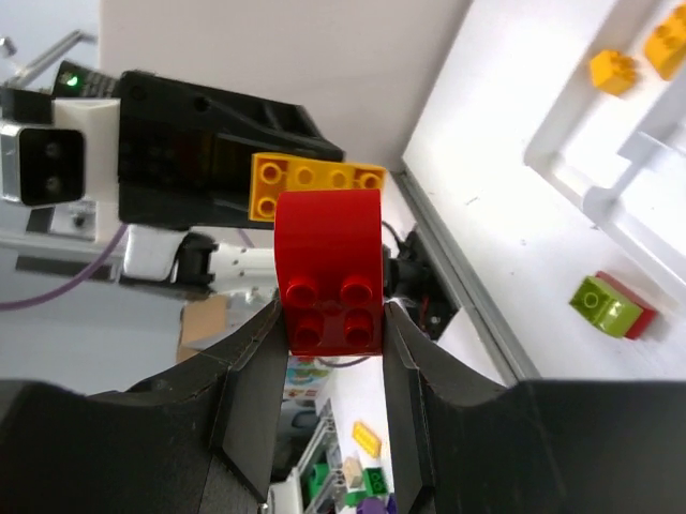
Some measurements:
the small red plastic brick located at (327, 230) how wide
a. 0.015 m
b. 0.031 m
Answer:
b.
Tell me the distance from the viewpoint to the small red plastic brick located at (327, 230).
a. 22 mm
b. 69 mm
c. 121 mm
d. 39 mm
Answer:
c.
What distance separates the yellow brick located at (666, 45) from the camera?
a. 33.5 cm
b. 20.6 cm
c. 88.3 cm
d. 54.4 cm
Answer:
a.
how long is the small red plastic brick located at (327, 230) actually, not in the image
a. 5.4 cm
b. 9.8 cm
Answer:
a.
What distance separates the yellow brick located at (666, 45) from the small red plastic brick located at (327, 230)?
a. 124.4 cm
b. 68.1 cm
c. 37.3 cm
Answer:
c.
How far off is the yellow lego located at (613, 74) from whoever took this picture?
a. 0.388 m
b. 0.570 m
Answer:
a.
